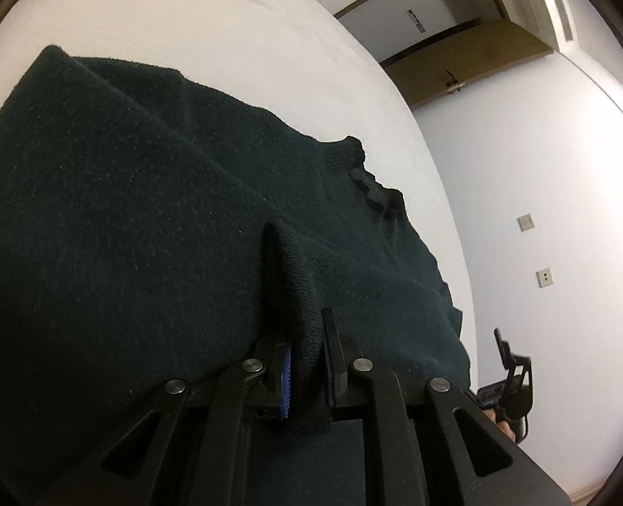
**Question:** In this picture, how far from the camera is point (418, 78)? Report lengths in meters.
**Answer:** 1.87 m

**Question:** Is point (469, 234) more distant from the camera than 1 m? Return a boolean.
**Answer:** true

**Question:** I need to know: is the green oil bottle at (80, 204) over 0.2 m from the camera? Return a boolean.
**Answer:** not in view

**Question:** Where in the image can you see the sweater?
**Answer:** (128, 233)

